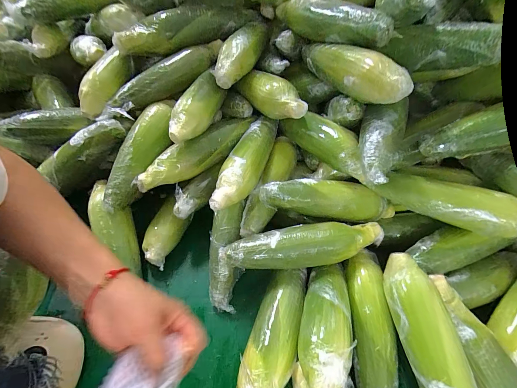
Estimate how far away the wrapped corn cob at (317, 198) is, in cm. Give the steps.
Edge pixels: (258, 191), (392, 208)
Real size ≈ 21.8 cm
Apparent size = √((392 − 258)² + (208 − 191)²) = 135 px
Focal length ≈ 270 px
Depth = focal length × real size / apparent size = 270 × 21.8 / 135 = 43.6 cm
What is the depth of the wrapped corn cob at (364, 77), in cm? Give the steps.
Edge pixels: (306, 45), (407, 96)
Real size ≈ 17.3 cm
Apparent size = √((407 − 306)² + (96 − 45)²) = 113 px
Depth = focal length × real size / apparent size = 270 × 17.3 / 113 = 41.3 cm
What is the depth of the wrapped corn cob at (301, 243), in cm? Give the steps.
Edge pixels: (220, 256), (383, 233)
Real size ≈ 25.1 cm
Apparent size = √((383 − 220)² + (256 − 233)²) = 165 px
Depth = focal length × real size / apparent size = 270 × 25.1 / 165 = 41.1 cm
